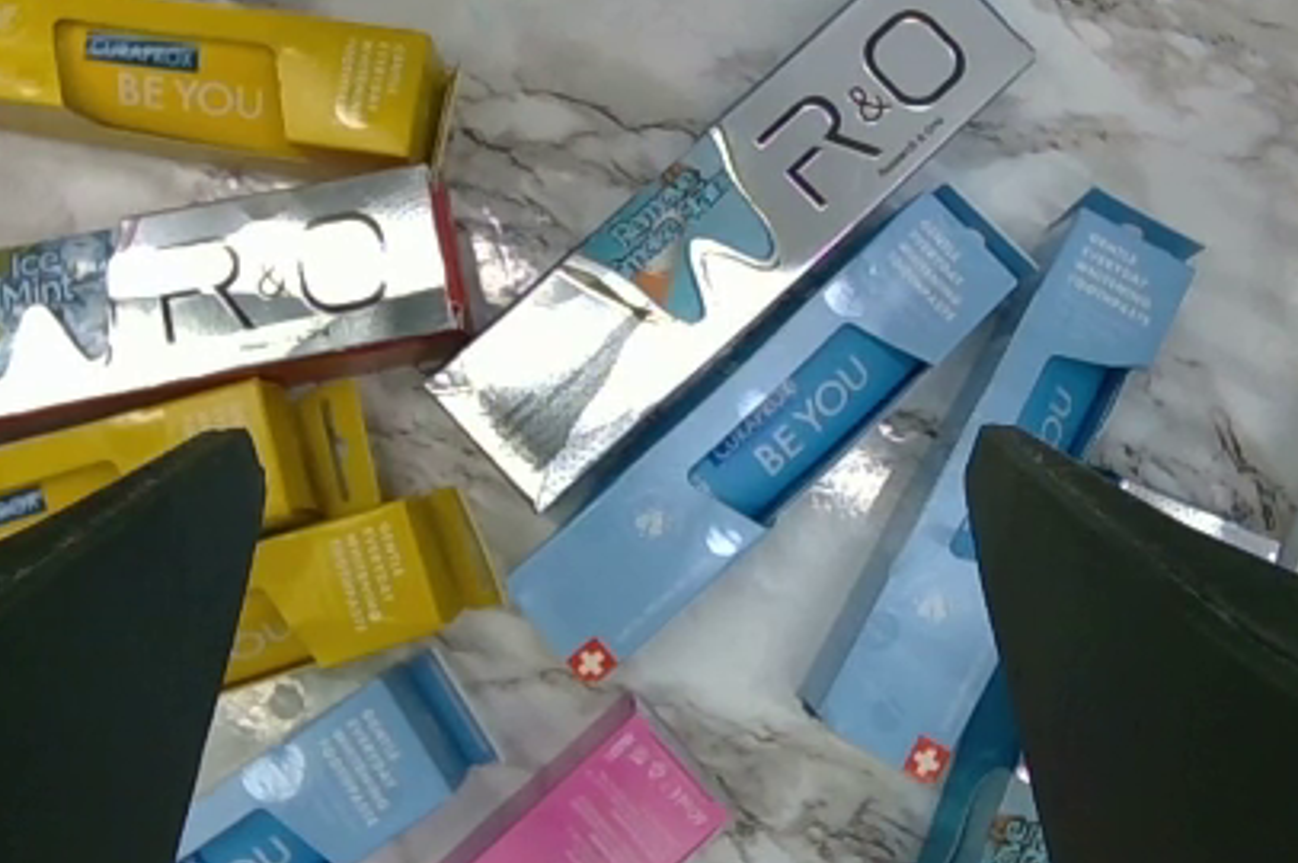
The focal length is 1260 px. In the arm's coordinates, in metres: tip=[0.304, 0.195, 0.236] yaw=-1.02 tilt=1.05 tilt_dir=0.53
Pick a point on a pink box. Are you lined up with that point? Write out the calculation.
Pink box: at (618, 813)
Going straight down, the gripper lands at: (607, 491)
Gap right in the picture ~ 0.001 m
Gap up in the picture ~ -0.082 m
Picture right, in the arm's axes = (cos(yaw), sin(yaw)) = (cos(-1.02), sin(-1.02)) = (0.523, -0.852)
Picture up, in the arm's axes = (-sin(yaw), cos(yaw)) = (0.852, 0.523)
Move = gap right * picture right + gap up * picture up = 0.001 * (0.523, -0.852) + (-0.082) * (0.852, 0.523) = (-0.069, -0.044) m
New position = tip + move = (0.304, 0.195) + (-0.069, -0.044) = (0.235, 0.151) m
Distance to move = sqrt((-0.069)**2 + (-0.044)**2) = 0.082 m
Lined up (within 0.02 m)? 0.082 >= 0.02, so no
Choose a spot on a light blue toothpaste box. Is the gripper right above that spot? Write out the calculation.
Light blue toothpaste box: at (398, 746)
Going straight down, the gripper lands at: (607, 491)
Gap right in the picture ~ -0.055 m
Gap up in the picture ~ -0.064 m
Picture right, in the arm's axes = (cos(yaw), sin(yaw)) = (cos(-1.02), sin(-1.02)) = (0.523, -0.852)
Picture up, in the arm's axes = (-sin(yaw), cos(yaw)) = (0.852, 0.523)
Move = gap right * picture right + gap up * picture up = -0.055 * (0.523, -0.852) + (-0.064) * (0.852, 0.523) = (-0.083, 0.013) m
New position = tip + move = (0.304, 0.195) + (-0.083, 0.013) = (0.221, 0.208) m
Distance to move = sqrt((-0.083)**2 + 0.013**2) = 0.084 m
Lined up (within 0.02 m)? 0.084 >= 0.02, so no
